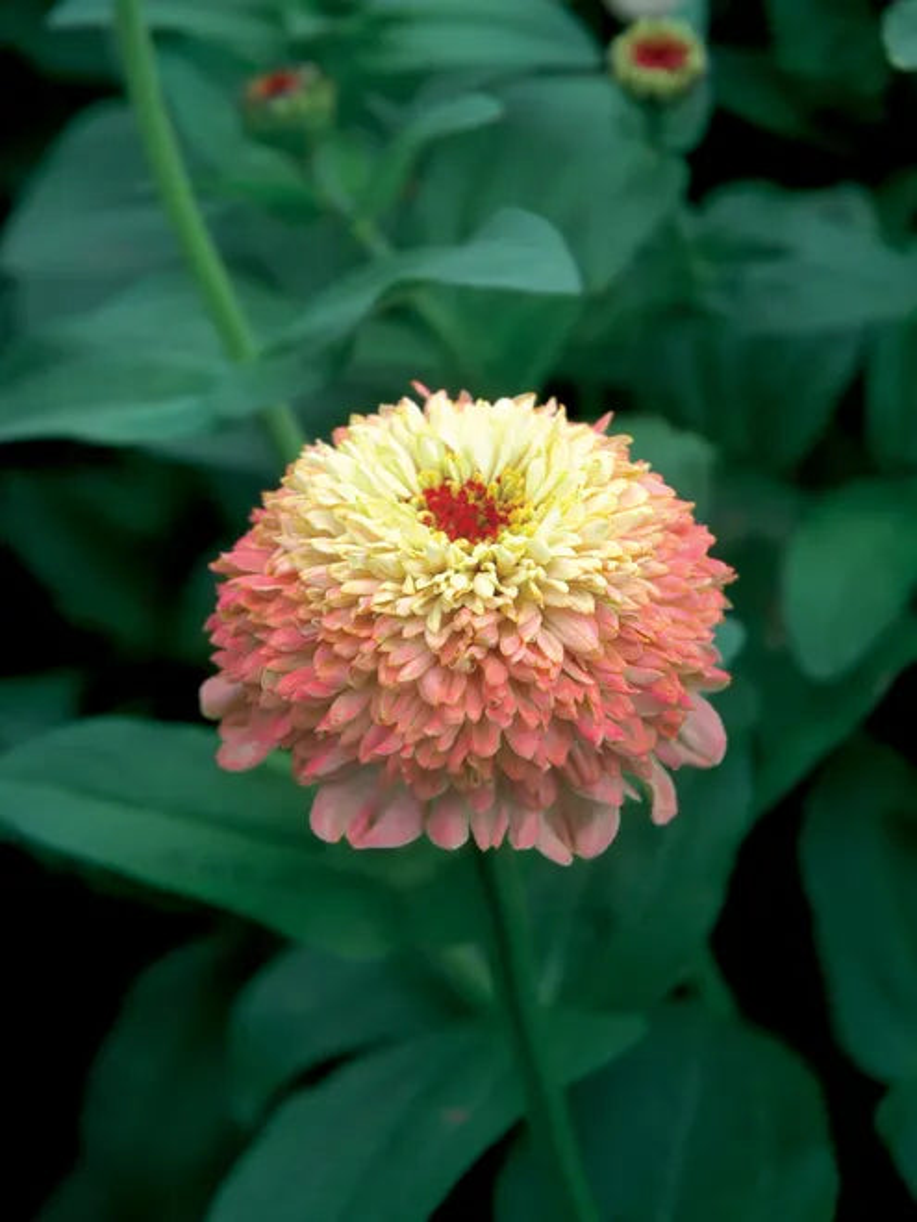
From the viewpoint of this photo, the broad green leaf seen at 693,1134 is 38.7cm away.
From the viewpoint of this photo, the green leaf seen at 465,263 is 36.0cm away.
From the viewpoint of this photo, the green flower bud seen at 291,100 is 42.5cm away.
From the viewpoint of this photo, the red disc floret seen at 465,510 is 29.1cm away.
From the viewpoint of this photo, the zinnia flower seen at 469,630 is 28.1cm away.
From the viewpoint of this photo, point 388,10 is 43.6cm away.
